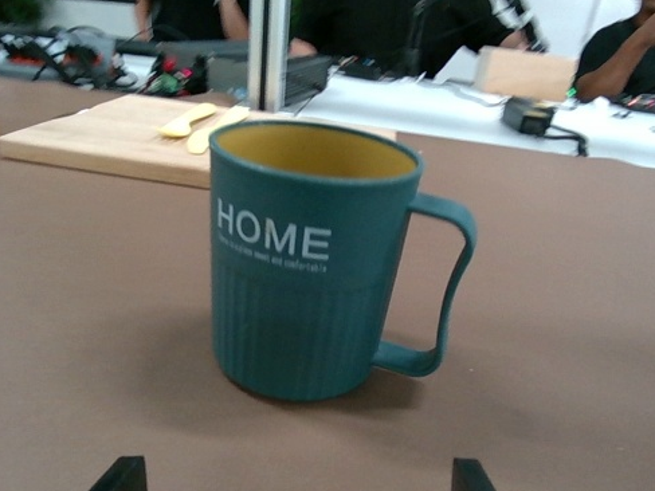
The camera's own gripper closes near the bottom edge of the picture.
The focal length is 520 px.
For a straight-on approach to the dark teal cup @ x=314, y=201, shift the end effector 0.5 cm to the right and 9.0 cm up.
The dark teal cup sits 16.5 cm from the camera.
